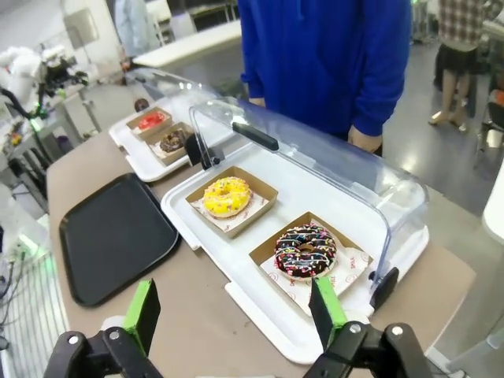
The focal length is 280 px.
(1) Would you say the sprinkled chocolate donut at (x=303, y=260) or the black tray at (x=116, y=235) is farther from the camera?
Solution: That would be the black tray.
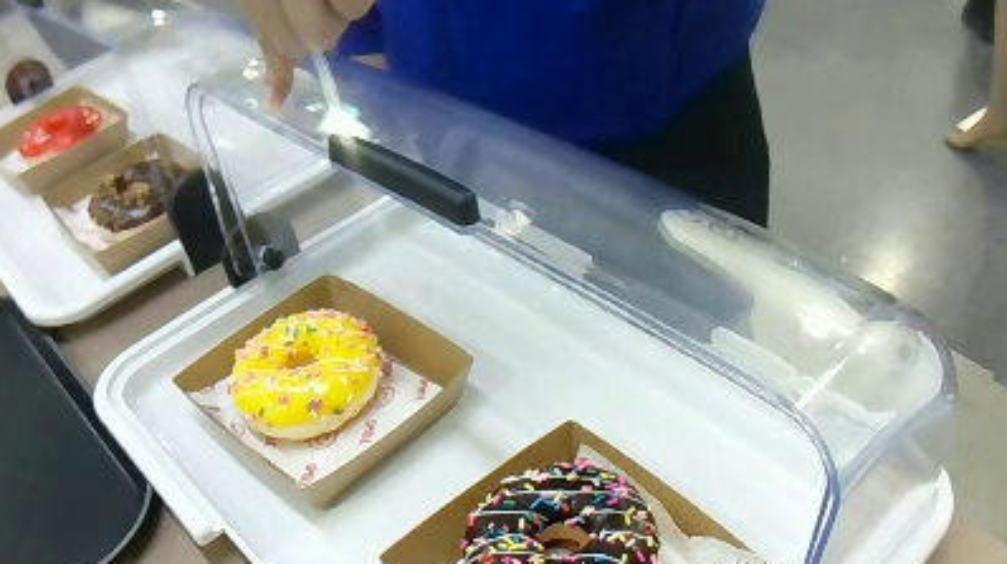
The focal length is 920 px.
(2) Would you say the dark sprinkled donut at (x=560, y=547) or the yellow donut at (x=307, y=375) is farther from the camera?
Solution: That would be the yellow donut.
